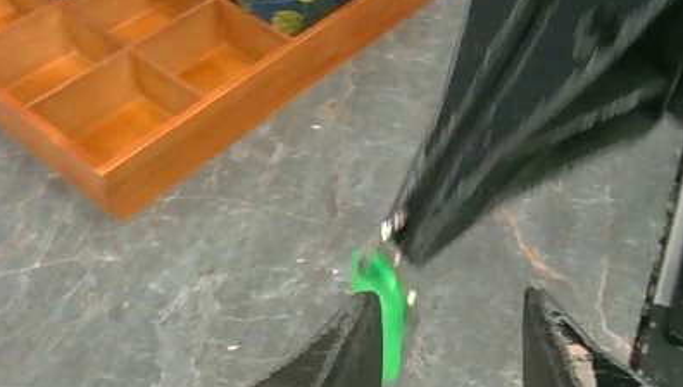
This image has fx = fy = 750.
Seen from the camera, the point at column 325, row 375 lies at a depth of 101 millimetres.
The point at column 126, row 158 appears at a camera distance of 495 millimetres.
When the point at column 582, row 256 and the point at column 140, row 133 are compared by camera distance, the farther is the point at column 140, row 133.
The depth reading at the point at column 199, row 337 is 462 millimetres.
